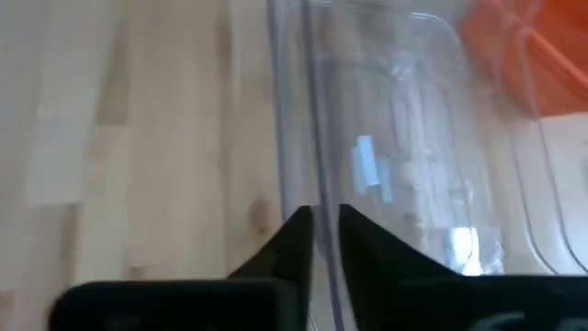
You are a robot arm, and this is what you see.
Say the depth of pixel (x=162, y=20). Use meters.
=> It's 0.299 metres away.
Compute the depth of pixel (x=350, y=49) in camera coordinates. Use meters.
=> Around 0.310 metres.
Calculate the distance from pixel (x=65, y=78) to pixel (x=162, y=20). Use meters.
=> They're about 0.106 metres apart.
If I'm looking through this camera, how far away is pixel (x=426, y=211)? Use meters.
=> The camera is 0.284 metres from pixel (x=426, y=211).
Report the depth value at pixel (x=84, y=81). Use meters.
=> The depth is 0.280 metres.
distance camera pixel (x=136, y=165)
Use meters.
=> Its depth is about 0.269 metres.
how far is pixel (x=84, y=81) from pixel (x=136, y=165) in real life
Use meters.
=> ~0.098 metres
